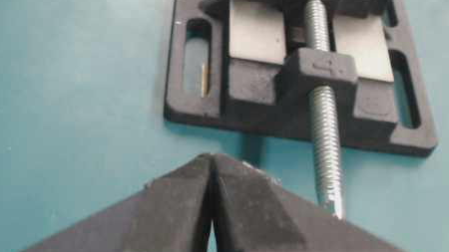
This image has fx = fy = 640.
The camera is 27cm above the table.
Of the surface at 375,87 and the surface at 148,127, the surface at 375,87 is higher.
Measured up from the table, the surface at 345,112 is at 3cm.
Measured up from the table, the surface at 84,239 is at 20cm.
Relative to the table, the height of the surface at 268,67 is 3cm.
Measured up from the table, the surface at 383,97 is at 3cm.
